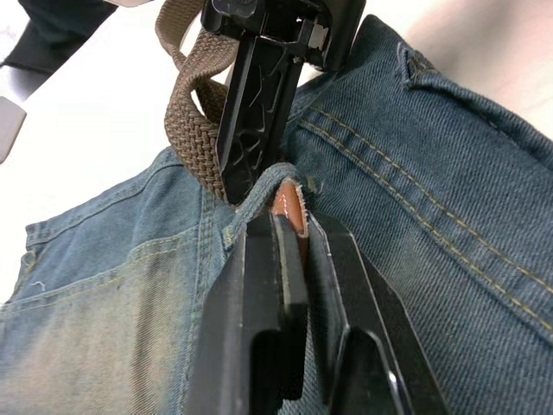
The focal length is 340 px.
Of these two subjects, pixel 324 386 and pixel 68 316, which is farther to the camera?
pixel 68 316

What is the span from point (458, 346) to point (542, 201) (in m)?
0.04

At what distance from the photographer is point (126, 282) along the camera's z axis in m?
0.19

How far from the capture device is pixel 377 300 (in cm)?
6.2

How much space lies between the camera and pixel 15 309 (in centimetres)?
25.0

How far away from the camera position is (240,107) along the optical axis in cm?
14.2

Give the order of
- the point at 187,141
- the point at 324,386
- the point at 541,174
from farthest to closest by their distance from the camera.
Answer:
the point at 187,141
the point at 541,174
the point at 324,386

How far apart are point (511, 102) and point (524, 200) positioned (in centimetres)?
3.3

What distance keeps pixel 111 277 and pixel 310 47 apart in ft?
0.55

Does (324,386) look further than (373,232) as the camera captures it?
No

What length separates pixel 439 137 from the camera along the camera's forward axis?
0.373ft

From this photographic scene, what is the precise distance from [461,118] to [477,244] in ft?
0.14

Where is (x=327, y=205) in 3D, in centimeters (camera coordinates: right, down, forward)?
(2.1, 0.0, 13.1)

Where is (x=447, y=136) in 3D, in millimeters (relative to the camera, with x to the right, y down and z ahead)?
(58, -23, 112)

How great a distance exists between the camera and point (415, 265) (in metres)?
0.10

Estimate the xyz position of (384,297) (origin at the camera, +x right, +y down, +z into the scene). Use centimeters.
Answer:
(2.1, 1.7, 6.4)

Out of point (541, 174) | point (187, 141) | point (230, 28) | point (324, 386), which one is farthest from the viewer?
point (187, 141)

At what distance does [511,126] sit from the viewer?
101mm

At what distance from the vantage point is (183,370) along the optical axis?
139 millimetres

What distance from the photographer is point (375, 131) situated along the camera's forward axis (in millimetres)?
130

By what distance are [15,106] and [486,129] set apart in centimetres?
71.4

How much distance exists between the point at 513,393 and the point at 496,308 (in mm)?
20

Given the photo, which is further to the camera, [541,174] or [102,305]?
[102,305]
